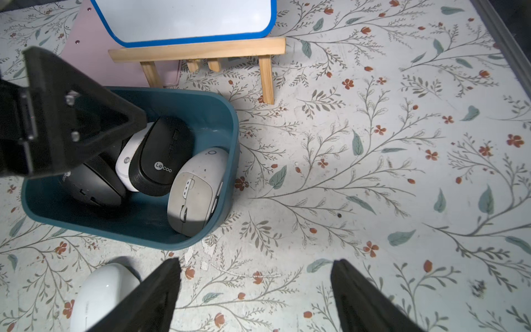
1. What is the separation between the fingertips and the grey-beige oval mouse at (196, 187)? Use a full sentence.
From the end effector fingertips to the grey-beige oval mouse at (196, 187) it is 13.6 centimeters.
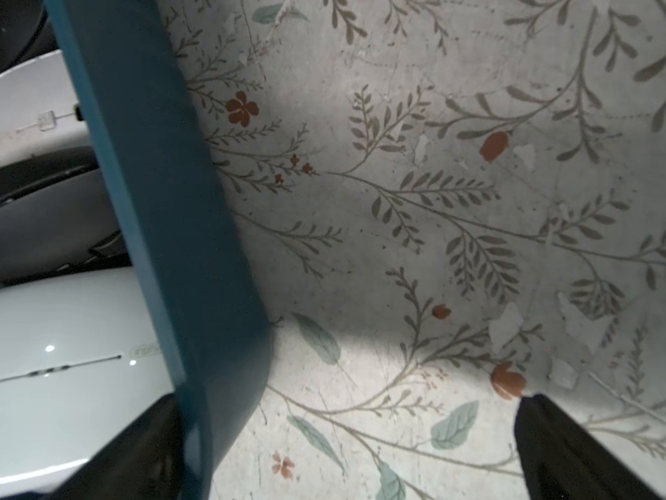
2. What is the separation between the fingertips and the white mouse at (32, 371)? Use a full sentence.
From the end effector fingertips to the white mouse at (32, 371) it is 10.6 centimeters.
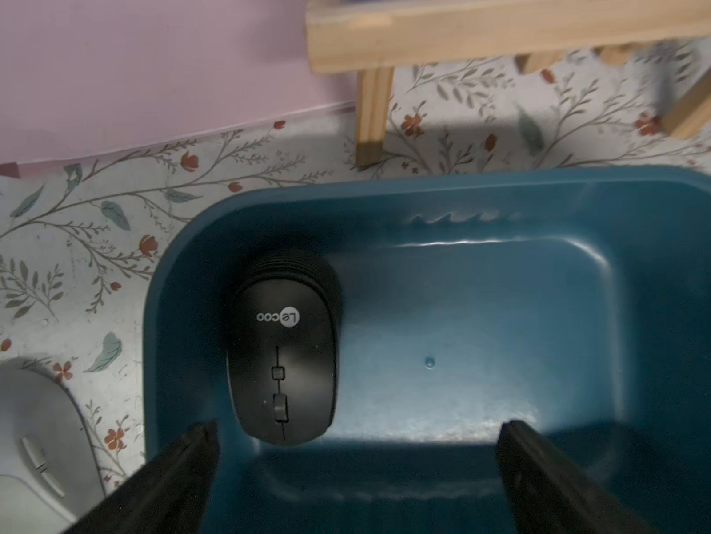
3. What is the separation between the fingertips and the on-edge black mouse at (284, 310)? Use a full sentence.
From the end effector fingertips to the on-edge black mouse at (284, 310) it is 6.6 centimeters.
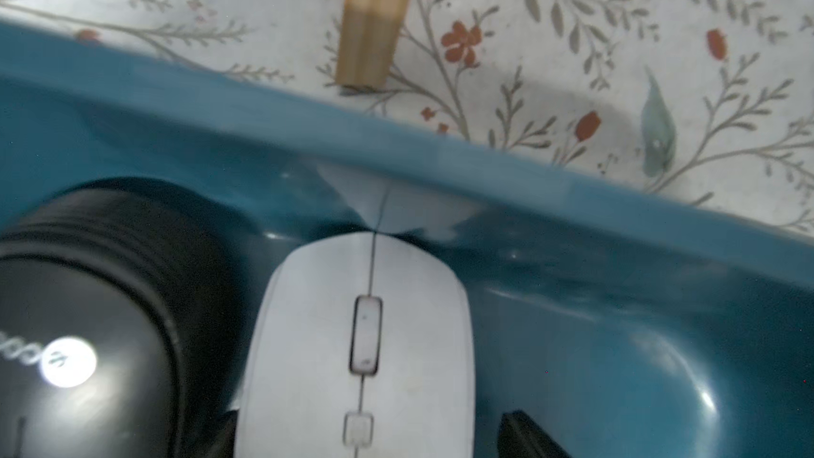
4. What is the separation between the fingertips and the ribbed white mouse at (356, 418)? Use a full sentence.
From the end effector fingertips to the ribbed white mouse at (356, 418) it is 2.8 centimeters.
